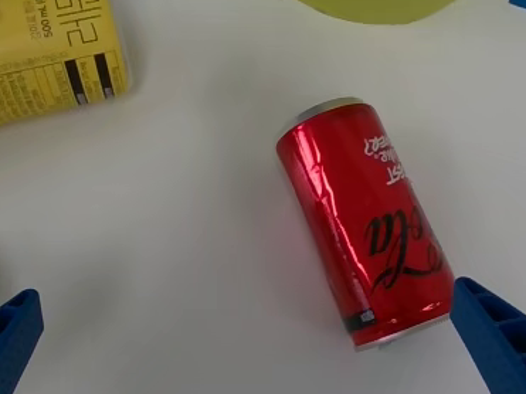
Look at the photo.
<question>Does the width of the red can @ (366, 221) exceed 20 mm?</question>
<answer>yes</answer>
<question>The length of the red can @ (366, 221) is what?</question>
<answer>about 102 mm</answer>
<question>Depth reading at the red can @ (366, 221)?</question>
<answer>about 232 mm</answer>
